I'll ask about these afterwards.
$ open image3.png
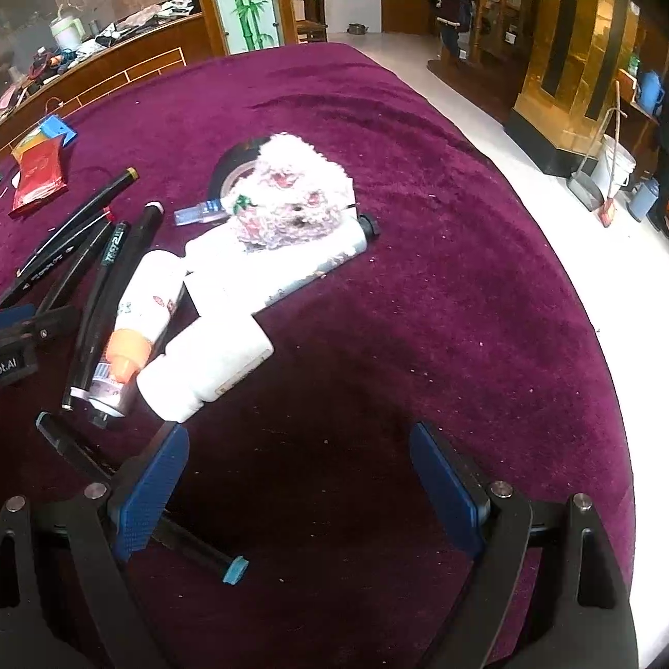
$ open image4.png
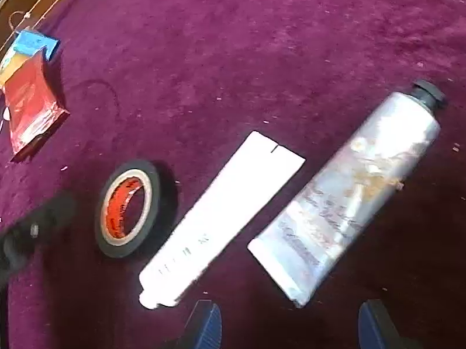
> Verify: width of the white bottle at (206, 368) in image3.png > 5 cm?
No
